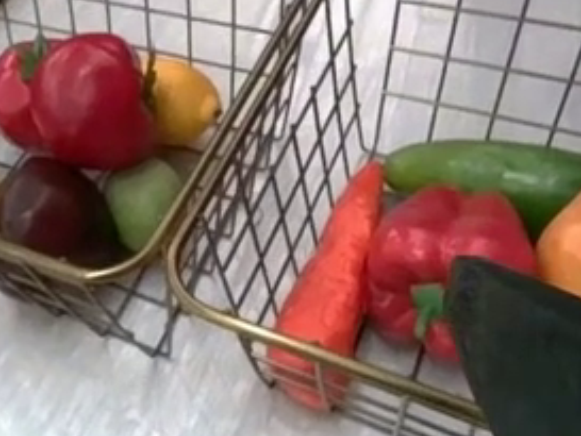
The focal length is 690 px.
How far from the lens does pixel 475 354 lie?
4.16 inches

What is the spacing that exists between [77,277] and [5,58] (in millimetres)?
188

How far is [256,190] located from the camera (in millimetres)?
414

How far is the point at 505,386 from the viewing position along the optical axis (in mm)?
99

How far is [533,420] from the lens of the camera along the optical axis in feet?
0.311

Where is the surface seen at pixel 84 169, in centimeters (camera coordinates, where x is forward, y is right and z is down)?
(35.3, -11.0, -2.6)

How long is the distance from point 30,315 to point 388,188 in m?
0.206

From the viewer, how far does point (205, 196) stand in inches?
9.48

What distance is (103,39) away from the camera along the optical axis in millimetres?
338

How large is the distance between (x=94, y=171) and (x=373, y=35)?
226 mm

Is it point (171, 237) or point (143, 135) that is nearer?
point (171, 237)

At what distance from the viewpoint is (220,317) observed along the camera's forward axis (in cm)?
21.8

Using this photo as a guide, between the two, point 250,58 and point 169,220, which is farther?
point 250,58

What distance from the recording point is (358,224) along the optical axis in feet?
1.153

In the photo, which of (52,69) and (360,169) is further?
(360,169)

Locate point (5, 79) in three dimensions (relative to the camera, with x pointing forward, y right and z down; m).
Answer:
(0.347, -0.153, -0.074)

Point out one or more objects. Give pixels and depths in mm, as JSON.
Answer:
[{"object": "red tomato", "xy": [90, 101], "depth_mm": 327}, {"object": "dark plum", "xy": [45, 200], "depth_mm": 327}, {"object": "long red chilli-shaped pepper", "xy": [330, 290], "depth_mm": 323}, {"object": "green cucumber", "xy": [494, 171], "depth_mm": 363}]

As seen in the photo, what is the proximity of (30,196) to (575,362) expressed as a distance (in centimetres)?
29.1
